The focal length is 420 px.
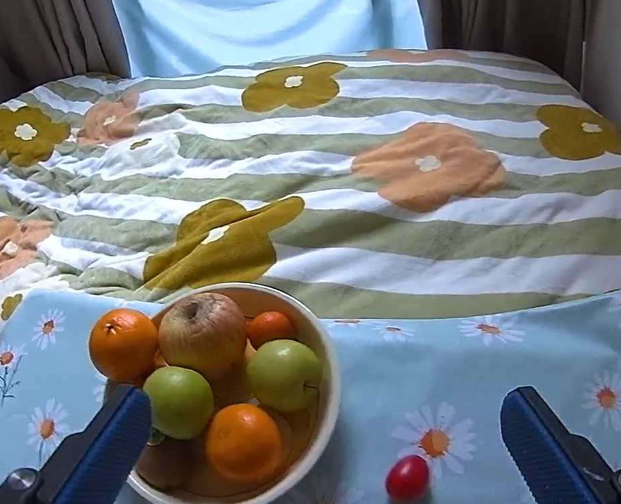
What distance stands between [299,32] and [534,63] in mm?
807

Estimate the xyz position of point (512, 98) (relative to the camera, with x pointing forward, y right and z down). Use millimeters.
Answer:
(883, 489, -383)

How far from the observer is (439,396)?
0.979 ft

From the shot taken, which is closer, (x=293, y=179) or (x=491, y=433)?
(x=491, y=433)

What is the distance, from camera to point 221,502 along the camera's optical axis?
25.2cm

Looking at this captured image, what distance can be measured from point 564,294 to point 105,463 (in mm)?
599

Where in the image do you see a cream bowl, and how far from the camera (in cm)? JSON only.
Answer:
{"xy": [322, 353], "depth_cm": 30.8}

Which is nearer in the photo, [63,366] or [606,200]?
[63,366]

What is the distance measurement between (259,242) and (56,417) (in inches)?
16.39

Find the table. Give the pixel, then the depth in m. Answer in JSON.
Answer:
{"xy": [492, 488], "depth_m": 0.242}

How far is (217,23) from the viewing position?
4.398ft

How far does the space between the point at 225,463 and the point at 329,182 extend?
596 mm

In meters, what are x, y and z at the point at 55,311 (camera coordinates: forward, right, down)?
(0.430, -0.308, 0.068)

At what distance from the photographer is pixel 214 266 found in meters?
0.664

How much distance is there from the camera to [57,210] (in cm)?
91.8

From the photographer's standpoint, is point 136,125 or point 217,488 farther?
point 136,125

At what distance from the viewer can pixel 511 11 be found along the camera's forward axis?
1038mm

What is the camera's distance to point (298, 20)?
131.7cm

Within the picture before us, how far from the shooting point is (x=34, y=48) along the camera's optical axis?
3.932ft

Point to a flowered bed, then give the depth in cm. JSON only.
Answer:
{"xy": [322, 190], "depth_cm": 74.6}
